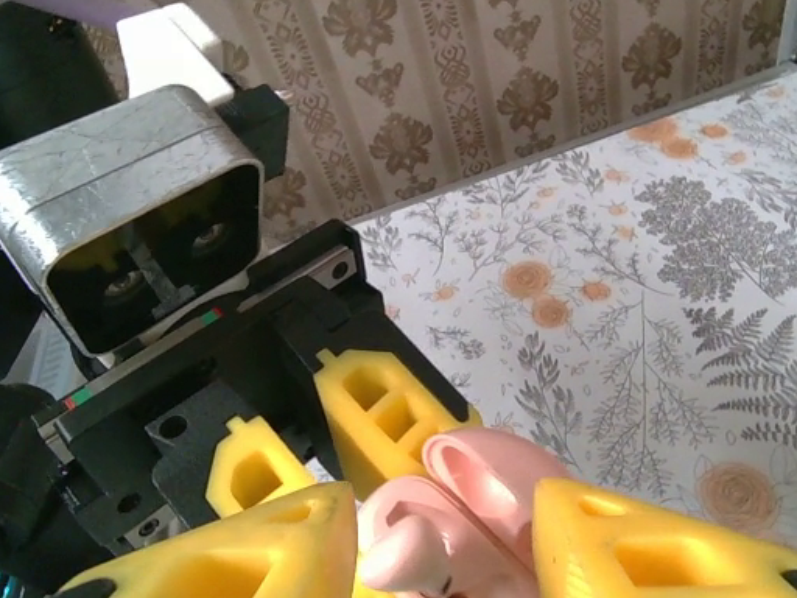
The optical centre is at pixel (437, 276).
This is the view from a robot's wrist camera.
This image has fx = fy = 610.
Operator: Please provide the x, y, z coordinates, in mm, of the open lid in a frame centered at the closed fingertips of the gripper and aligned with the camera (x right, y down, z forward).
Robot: (10, 1, 27)
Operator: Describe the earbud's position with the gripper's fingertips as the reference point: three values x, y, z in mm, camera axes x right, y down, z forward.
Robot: (-5, 15, 22)
